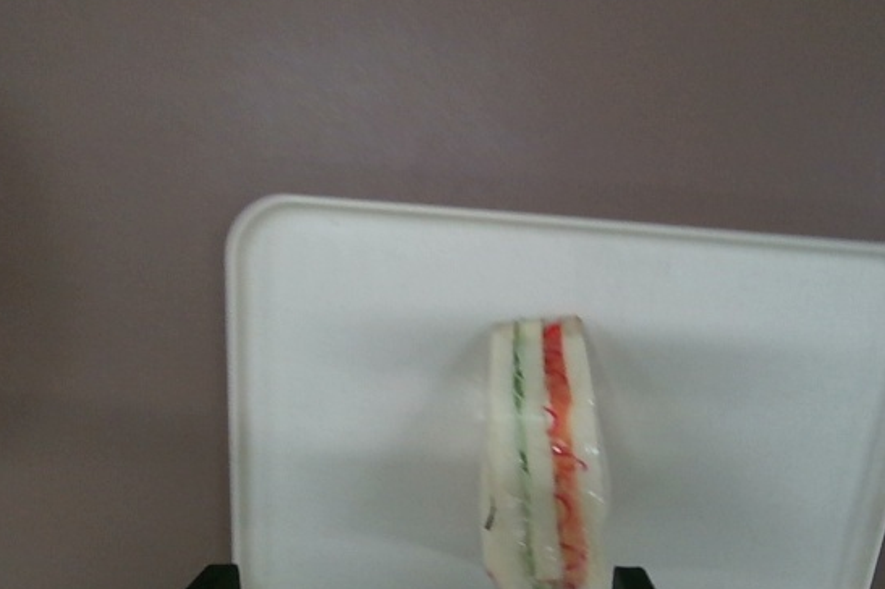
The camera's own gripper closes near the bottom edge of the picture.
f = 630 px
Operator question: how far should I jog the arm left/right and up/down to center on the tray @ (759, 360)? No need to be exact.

17 centimeters to the right; 3 centimeters up.

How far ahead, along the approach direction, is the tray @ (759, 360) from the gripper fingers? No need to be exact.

19 centimeters.

